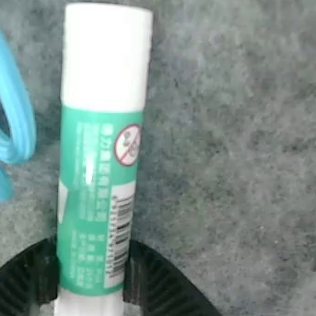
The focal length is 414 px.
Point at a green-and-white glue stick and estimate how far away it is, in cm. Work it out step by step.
Pixel: (95, 196)
Edge pixels: (59, 167), (137, 171)
Size in pixels = sqrt((137 - 59)^2 + (171 - 167)^2) = 78 px
True size: about 2.0 cm
Depth = focal length * true size / size in pixels = 414 * 2.0 / 78 = 10.6 cm
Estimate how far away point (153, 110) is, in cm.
11.6
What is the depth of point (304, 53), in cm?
11.1
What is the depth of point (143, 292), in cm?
10.8
